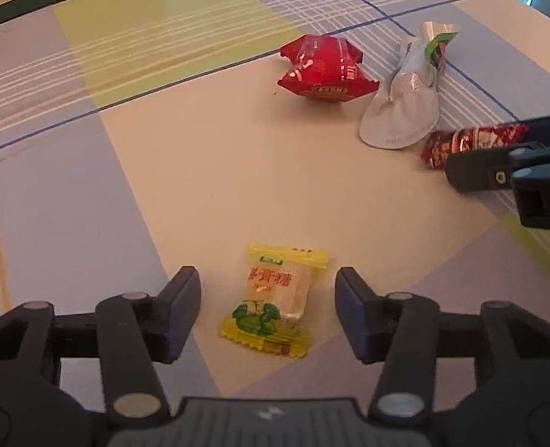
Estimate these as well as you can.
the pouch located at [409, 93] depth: 22.7 cm
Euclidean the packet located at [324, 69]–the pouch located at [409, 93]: 4.9 cm
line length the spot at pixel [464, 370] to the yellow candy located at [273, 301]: 7.7 cm
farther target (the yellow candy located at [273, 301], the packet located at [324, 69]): the packet
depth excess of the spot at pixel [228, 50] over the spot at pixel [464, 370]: 12.4 cm
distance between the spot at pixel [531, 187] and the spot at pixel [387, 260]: 7.0 cm
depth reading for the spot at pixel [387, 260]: 18.6 cm
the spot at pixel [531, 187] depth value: 13.3 cm
